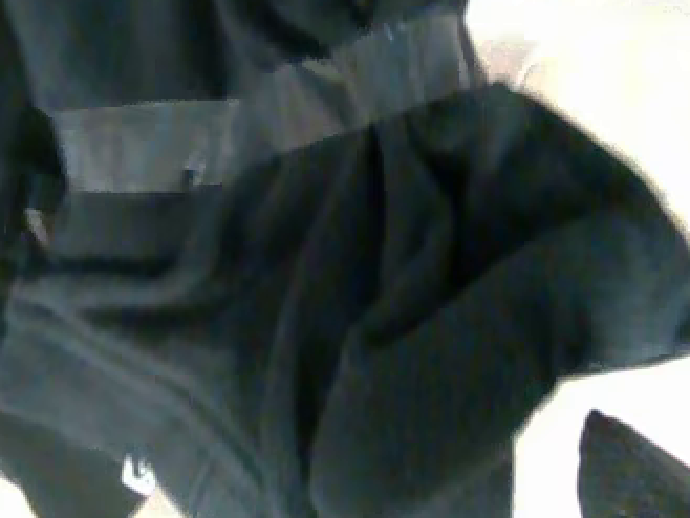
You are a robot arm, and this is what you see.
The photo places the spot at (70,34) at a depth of 0.12 m.
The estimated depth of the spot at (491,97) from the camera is 0.11 m.
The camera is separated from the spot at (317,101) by 0.11 m.
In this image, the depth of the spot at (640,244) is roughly 0.10 m.
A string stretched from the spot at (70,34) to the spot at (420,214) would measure 0.07 m.
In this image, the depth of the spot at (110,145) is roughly 0.12 m.
